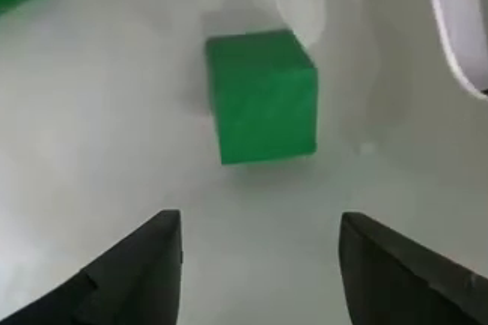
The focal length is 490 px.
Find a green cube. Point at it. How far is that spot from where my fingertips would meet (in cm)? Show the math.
Where the fingertips would meet: at (267, 232), depth ~ 10.9 cm
Green cube: at (262, 72), depth ~ 14.3 cm
Forward = object depth - fingertip depth = 14.3 - 10.9 = 3.4 cm
Right of the fingertips ~ 0.2 cm
Down from the fingertips ~ -4.1 cm
Straight-line distance = sqrt(forward**2 + right**2 + down**2) = sqrt(3.4**2 + 0.2**2 + (-4.1)**2) = 5.3 cm
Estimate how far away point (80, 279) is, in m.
0.072
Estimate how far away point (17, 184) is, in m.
0.188
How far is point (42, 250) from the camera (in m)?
0.202
